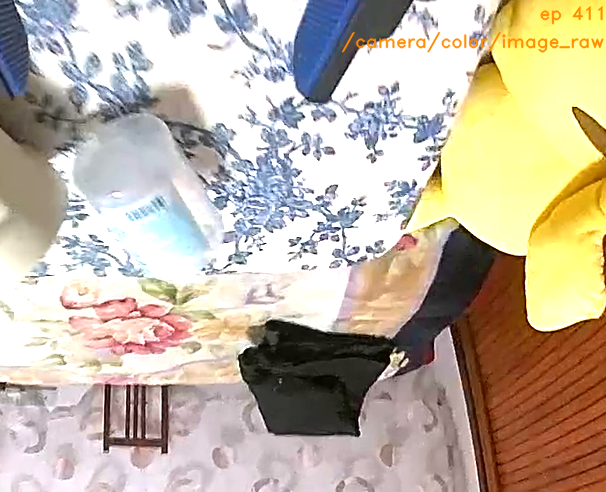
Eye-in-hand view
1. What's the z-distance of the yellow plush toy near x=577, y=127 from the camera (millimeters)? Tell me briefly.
About 479 millimetres.
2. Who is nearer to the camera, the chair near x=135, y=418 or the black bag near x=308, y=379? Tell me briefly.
The black bag, by the look of it.
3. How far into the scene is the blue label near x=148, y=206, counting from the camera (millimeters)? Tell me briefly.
Maybe 242 millimetres.
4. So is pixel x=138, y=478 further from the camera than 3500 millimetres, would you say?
no
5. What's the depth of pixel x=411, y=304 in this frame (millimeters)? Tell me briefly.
It's about 1013 millimetres away.
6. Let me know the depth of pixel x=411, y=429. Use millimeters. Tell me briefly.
Roughly 2054 millimetres.
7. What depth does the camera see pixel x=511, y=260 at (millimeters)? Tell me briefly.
Pixel x=511, y=260 sits about 1013 millimetres away.
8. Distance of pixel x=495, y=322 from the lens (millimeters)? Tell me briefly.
About 1089 millimetres.
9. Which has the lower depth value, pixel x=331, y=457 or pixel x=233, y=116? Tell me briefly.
It's pixel x=233, y=116.
